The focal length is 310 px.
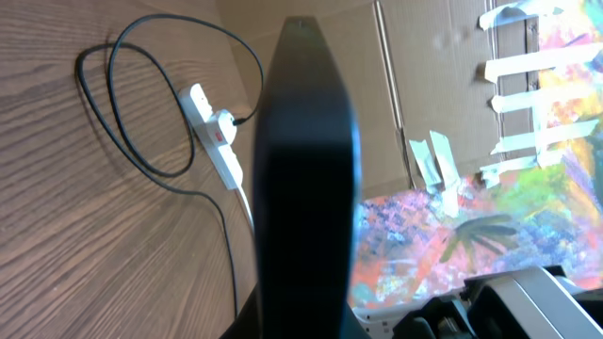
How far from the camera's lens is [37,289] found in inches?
8.37

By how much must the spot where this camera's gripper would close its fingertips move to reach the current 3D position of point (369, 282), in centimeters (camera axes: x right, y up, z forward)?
(27.3, -42.3, 114.1)

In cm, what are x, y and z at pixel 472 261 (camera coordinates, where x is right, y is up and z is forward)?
(66.7, -35.7, 119.1)

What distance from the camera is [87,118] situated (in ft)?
0.97

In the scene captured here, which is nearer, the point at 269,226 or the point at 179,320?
the point at 269,226

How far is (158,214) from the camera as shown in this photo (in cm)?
36.7

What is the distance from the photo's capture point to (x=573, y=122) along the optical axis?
991 millimetres

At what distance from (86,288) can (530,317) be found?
298mm

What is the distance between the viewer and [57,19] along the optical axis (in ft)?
0.95

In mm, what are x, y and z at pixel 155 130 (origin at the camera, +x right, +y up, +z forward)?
(-196, 53, 407)

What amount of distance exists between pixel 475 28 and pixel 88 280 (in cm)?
105.8

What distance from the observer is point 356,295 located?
0.07m

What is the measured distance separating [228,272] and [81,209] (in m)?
0.29

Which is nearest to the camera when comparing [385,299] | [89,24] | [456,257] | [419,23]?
[89,24]

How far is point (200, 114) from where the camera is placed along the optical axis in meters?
0.50

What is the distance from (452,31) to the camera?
0.89m

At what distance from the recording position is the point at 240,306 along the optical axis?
6.8 cm

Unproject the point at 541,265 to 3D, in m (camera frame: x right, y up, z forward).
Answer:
(0.941, -0.374, 1.193)

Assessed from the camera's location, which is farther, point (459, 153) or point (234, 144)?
point (459, 153)

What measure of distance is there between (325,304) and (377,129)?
3.241 ft

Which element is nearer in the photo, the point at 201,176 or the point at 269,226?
the point at 269,226

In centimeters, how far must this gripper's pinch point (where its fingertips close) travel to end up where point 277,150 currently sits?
6.2

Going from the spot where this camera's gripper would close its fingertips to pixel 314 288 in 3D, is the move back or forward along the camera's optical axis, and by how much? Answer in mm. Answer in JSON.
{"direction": "back", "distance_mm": 43}

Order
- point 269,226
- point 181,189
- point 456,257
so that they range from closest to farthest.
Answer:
point 269,226
point 181,189
point 456,257

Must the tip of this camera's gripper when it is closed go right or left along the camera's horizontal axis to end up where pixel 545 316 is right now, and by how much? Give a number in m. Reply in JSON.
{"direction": "right", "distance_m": 0.085}

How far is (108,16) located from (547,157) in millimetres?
1272

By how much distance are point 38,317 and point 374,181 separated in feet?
3.17
